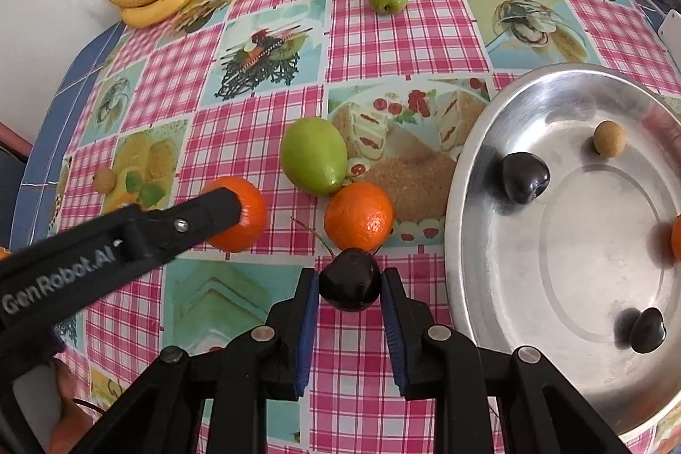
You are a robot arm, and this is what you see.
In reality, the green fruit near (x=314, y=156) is 4 cm wide.
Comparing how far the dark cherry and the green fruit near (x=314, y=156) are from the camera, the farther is the green fruit.
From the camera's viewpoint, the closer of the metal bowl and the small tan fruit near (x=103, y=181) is the metal bowl.
